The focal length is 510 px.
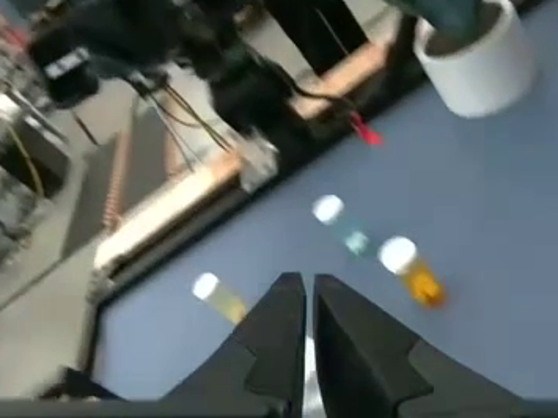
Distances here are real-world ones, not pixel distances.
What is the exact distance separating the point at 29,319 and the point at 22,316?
4.39 inches

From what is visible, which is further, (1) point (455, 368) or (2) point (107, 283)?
(2) point (107, 283)

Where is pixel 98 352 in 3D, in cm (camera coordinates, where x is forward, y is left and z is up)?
(66.1, 23.8, -18.9)

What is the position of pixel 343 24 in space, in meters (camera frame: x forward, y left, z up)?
(1.116, -0.140, 0.404)

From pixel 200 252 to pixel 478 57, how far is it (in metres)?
0.398

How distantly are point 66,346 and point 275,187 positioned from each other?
2144 mm

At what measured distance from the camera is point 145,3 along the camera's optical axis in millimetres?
360

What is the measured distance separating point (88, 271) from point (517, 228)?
273.3cm

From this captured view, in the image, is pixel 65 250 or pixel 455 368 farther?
pixel 65 250

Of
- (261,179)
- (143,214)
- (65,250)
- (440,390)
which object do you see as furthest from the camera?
(65,250)

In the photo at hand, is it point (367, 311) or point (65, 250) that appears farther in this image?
point (65, 250)

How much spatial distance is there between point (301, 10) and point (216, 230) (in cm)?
53.2

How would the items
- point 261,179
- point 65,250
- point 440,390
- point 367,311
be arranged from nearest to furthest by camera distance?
point 440,390, point 367,311, point 261,179, point 65,250

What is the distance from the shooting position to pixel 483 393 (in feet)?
0.195

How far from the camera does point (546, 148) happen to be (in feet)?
1.436

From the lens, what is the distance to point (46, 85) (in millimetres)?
405

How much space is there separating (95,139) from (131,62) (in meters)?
4.046

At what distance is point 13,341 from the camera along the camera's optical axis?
2.823 m

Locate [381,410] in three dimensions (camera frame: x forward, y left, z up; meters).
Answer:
(0.063, -0.012, -0.025)

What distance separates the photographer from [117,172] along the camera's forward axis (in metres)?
3.543

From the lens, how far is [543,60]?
0.510 m

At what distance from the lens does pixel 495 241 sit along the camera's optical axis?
409 millimetres

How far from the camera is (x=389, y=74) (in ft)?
1.970
